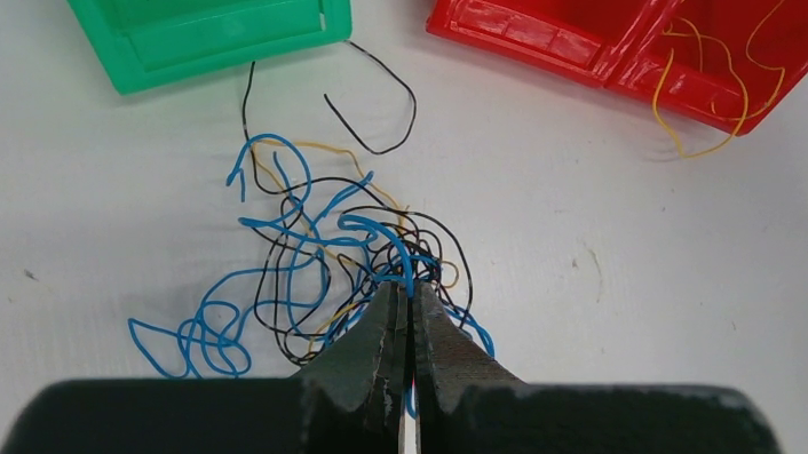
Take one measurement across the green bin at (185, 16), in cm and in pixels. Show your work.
Real size ~ 12.1 cm
Edges: (80, 24), (350, 24)
Size in the image = 350 - 80 = 270 px
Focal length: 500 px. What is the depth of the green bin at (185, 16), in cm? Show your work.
Distance from the camera = focal length * real size / size in the image = 500 * 12.1 / 270 = 22.4 cm
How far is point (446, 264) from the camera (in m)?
0.301
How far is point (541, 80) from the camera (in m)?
0.333
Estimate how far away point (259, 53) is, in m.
0.253
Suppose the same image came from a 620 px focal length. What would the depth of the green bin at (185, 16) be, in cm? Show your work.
Distance from the camera = focal length * real size / size in the image = 620 * 12.1 / 270 = 27.8 cm
